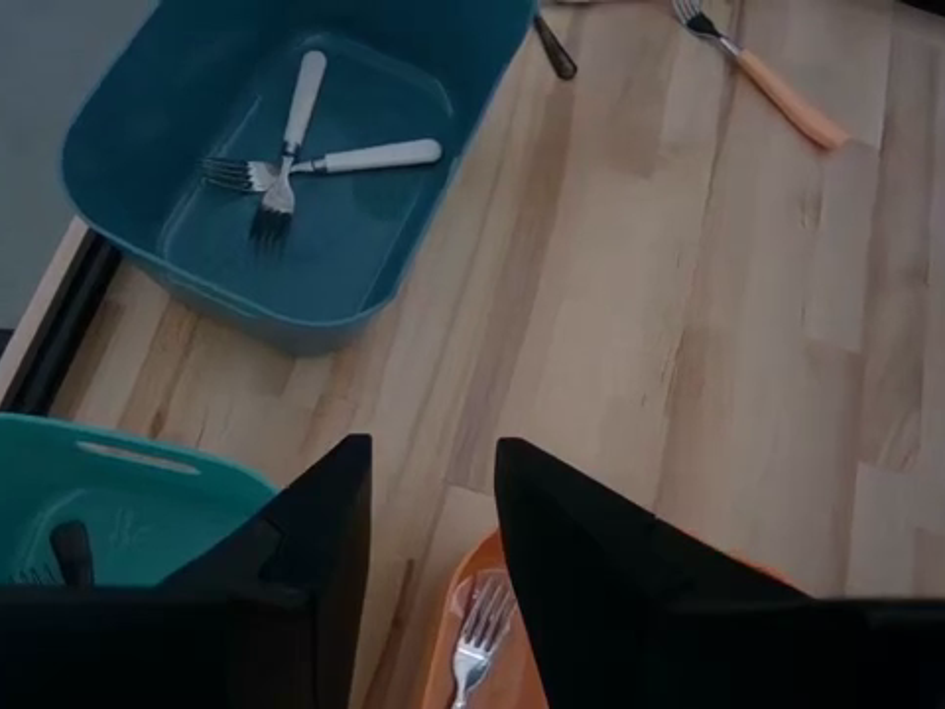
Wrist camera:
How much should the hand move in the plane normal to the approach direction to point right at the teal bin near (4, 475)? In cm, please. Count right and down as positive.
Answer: -20.4, 10.7
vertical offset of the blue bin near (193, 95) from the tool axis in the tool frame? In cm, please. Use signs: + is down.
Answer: -7.8
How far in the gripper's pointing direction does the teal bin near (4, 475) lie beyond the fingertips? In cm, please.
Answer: 18.3
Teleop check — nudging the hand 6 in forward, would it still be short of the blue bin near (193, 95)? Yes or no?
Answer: yes
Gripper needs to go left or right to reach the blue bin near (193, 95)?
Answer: left
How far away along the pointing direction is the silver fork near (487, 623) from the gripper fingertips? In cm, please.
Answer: 20.9
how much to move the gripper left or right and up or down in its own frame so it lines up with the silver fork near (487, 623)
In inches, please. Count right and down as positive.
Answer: 1.9, 8.8
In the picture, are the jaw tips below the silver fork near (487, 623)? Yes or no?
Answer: no
